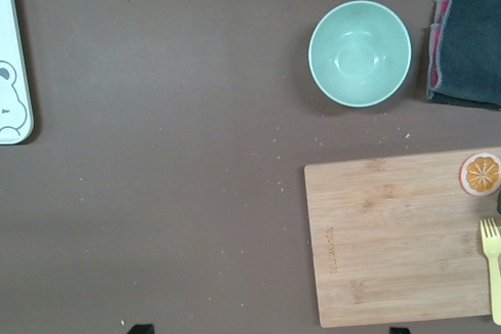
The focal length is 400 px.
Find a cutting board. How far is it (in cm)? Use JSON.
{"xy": [395, 239], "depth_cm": 54.5}
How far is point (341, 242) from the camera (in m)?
0.549
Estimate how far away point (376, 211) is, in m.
0.539
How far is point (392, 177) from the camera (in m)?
0.530
